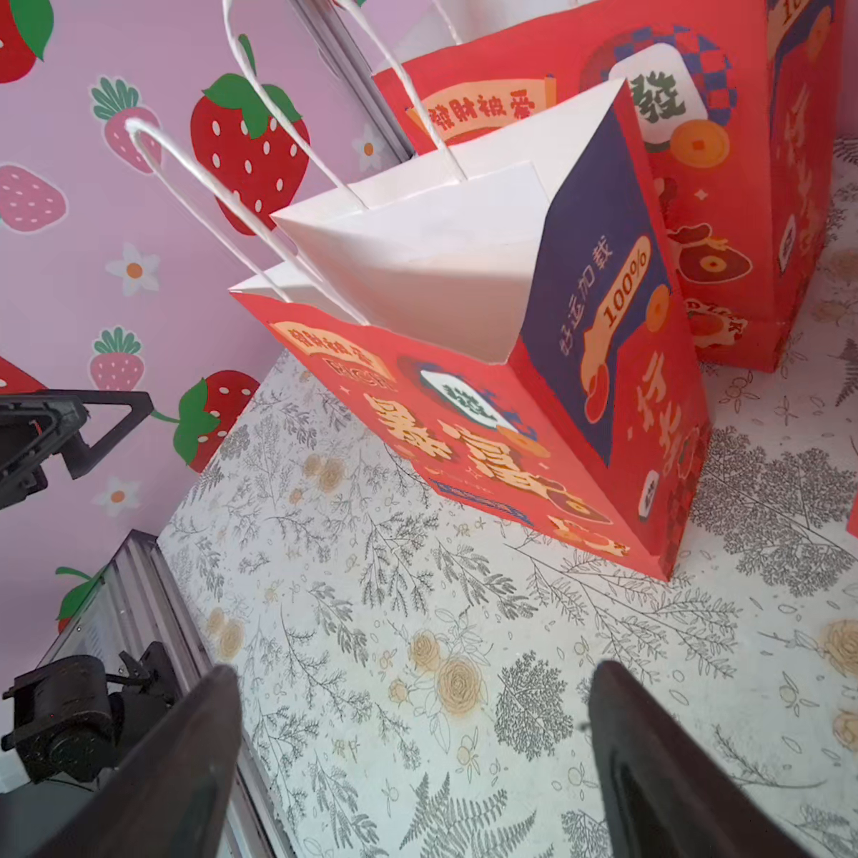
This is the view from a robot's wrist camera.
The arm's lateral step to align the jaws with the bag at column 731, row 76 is 12.8 centimeters right.
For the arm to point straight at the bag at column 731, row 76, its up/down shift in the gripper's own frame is 11.8 centimeters up.
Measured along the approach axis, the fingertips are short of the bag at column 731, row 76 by 17.2 centimeters.
